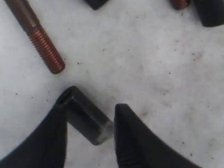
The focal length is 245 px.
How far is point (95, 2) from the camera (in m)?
0.117
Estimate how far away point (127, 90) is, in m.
0.148
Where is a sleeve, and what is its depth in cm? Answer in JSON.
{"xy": [86, 120], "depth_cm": 13.8}
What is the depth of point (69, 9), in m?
0.131
